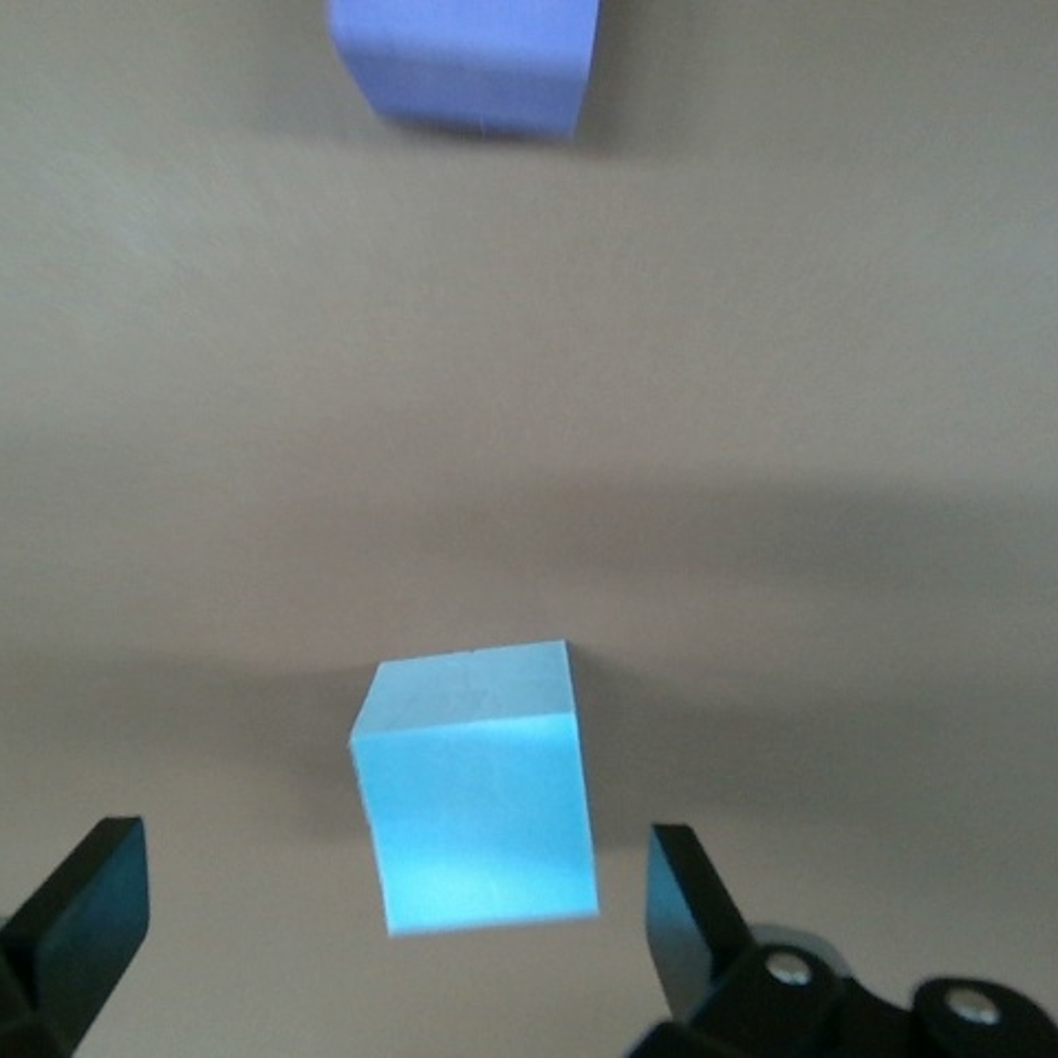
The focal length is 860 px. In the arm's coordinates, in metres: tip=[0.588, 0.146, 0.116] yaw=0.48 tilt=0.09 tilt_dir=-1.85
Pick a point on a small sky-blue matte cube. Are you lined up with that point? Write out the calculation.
Small sky-blue matte cube: pixel (479, 783)
Going straight down, the gripper lands at: (434, 708)
Gap right in the image ≈ 0.013 m
Gap up in the image ≈ -0.017 m
Image right, in the arm's axes = (cos(yaw), sin(yaw)) = (cos(0.48), sin(0.48)) = (0.887, 0.462)
Image up, in the arm's axes = (-sin(yaw), cos(yaw)) = (-0.462, 0.887)
Move = gap right × image right + gap up × image up = 0.013 × (0.887, 0.462) + (-0.017) × (-0.462, 0.887) = (0.019, -0.009) m
Goal = tip + move = (0.588, 0.146) + (0.019, -0.009) = (0.607, 0.137) m
Length of the move = √(0.019² + (-0.009)²) = 0.021 m
Lined up (within 0.02 m)? 0.021 ≥ 0.02, so no
